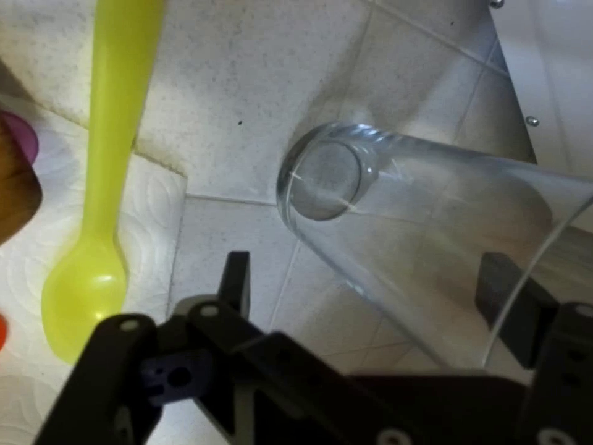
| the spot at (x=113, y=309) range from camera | 19.1 cm |
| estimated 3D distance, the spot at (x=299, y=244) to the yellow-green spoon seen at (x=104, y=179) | 12.2 cm |
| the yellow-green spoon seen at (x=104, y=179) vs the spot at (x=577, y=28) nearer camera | the yellow-green spoon seen at (x=104, y=179) |
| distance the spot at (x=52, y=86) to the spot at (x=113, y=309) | 9.2 cm |
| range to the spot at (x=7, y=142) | 13.2 cm |
